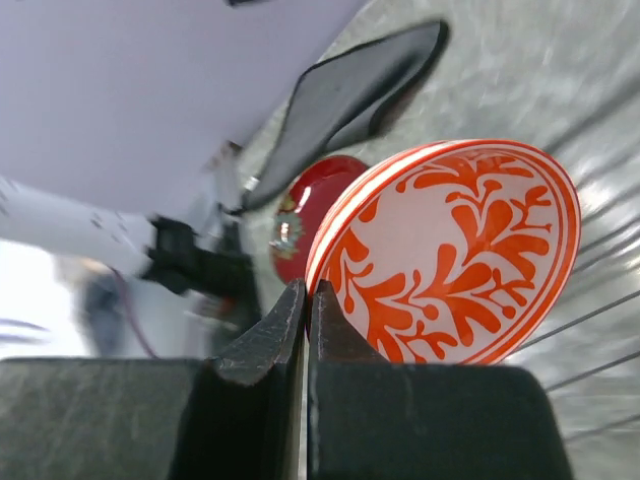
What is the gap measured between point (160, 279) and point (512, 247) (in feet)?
1.50

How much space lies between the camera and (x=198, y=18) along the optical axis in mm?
602

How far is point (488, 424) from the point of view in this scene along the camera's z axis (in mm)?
30

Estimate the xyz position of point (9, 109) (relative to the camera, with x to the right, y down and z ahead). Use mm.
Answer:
(-488, -206, 629)

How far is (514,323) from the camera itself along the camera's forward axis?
0.17m

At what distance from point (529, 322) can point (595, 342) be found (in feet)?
0.44

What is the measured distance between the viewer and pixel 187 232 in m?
0.56

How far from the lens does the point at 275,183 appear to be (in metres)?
0.61

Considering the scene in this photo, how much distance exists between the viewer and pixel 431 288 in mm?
174

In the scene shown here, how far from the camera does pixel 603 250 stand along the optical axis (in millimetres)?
276

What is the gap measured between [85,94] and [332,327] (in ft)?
2.34

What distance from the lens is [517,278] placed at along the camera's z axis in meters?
0.17

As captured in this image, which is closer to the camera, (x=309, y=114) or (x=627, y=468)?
(x=627, y=468)

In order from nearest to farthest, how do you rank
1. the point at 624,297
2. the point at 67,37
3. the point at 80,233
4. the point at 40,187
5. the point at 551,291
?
the point at 551,291
the point at 624,297
the point at 80,233
the point at 67,37
the point at 40,187

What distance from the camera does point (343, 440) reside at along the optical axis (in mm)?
30

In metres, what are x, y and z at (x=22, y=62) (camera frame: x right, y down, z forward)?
(-0.436, -0.261, 0.586)

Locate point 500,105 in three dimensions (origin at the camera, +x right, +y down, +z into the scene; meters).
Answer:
(0.171, -0.128, 0.373)

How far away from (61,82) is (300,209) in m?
0.45

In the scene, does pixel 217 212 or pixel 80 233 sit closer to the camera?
pixel 80 233

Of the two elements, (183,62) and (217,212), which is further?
(217,212)

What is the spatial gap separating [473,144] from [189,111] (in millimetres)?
671

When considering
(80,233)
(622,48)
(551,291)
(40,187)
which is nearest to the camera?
(551,291)
